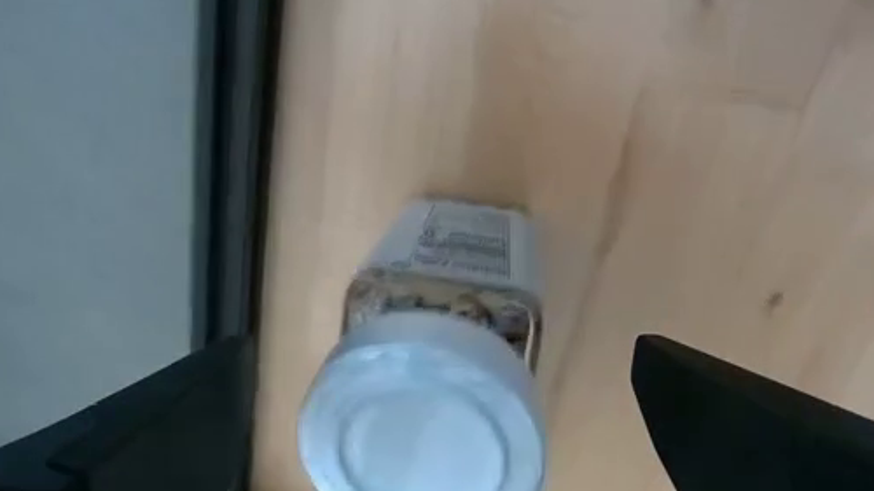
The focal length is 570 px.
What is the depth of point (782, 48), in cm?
15.7
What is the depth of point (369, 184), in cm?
19.1
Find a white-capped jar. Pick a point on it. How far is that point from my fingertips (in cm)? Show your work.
Where the fingertips would meet: at (452, 363), depth ~ 11.0 cm
White-capped jar: at (420, 423), depth ~ 9.5 cm
Ahead = object depth - fingertip depth = 9.5 - 11.0 = -1.5 cm
Right of the fingertips ~ -0.7 cm
Down from the fingertips ~ 0.8 cm
Total distance = sqrt(ahead**2 + right**2 + down**2) = sqrt((-1.5)**2 + (-0.7)**2 + 0.8**2) = 1.8 cm
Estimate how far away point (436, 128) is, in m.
0.181
